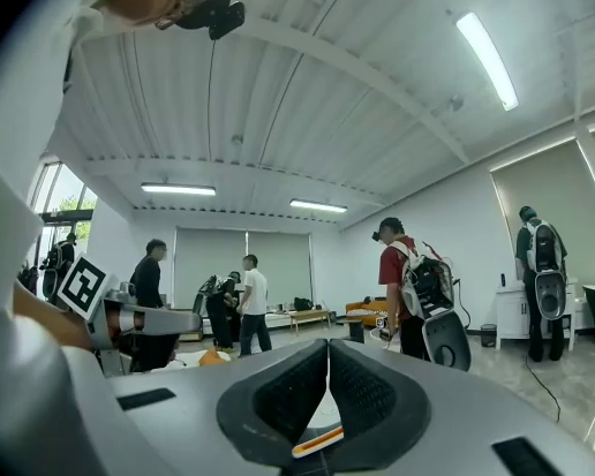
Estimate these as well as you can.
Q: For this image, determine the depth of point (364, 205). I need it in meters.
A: 4.181 meters
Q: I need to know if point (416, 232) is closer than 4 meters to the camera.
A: yes
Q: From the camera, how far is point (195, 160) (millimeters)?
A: 2462 millimeters
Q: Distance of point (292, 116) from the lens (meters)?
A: 1.828 meters
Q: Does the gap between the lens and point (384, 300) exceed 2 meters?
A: yes
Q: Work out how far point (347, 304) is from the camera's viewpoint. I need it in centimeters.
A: 397.2 centimeters
